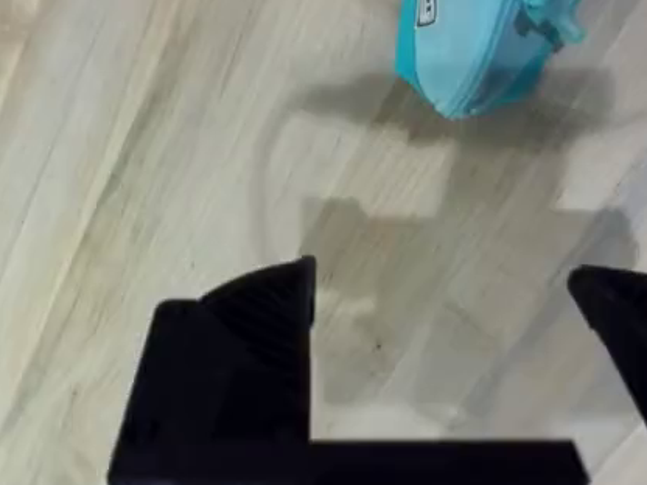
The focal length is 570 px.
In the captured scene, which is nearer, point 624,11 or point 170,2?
point 624,11

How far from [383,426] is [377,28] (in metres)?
0.250

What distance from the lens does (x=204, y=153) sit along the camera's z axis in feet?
1.196

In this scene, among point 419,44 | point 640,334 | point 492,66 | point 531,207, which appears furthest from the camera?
point 531,207

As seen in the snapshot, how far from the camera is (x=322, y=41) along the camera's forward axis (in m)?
0.336

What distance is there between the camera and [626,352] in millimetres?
174

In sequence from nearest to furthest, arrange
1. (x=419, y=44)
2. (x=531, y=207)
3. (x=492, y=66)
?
(x=492, y=66) < (x=419, y=44) < (x=531, y=207)

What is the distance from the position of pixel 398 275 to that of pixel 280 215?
8.4 centimetres

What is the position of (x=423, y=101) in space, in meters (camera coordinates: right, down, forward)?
(0.058, -0.082, 0.331)

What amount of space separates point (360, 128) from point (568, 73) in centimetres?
11.8

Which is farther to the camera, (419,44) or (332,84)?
(332,84)

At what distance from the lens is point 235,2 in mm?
342

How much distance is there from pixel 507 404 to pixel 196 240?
0.226 metres

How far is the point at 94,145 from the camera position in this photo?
379mm

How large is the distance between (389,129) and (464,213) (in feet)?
0.219

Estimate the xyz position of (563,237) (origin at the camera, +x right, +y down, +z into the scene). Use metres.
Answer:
(0.139, -0.003, 0.329)

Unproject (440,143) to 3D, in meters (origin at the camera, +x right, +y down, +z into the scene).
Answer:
(0.069, -0.058, 0.334)

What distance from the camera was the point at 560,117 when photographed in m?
0.318

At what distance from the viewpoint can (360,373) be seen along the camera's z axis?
1.216 feet

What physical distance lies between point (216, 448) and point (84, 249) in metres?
0.320

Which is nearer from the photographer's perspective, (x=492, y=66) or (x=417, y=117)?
(x=492, y=66)

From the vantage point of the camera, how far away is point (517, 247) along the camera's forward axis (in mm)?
336

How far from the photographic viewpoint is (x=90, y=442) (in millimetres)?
426
